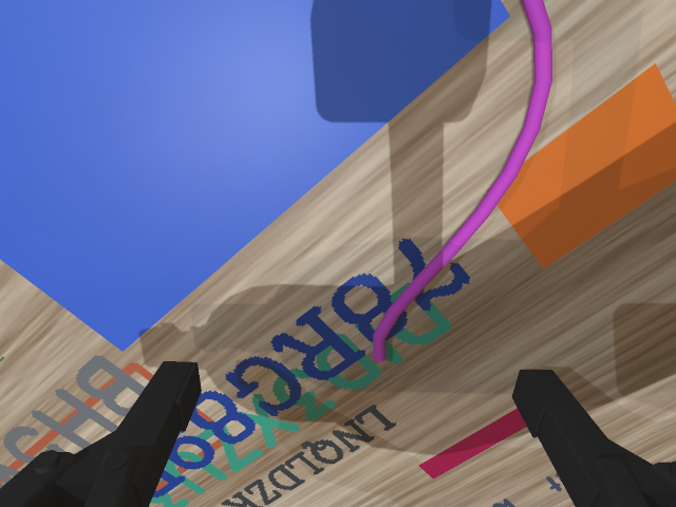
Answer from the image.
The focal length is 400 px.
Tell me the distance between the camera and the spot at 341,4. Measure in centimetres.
10.1 centimetres
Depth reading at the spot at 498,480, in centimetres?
17.1 centimetres
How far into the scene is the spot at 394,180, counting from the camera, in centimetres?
11.9 centimetres
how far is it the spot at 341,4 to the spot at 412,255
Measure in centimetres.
7.2 centimetres
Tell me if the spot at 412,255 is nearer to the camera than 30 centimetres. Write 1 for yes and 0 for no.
1
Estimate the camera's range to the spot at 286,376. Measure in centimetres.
14.8 centimetres
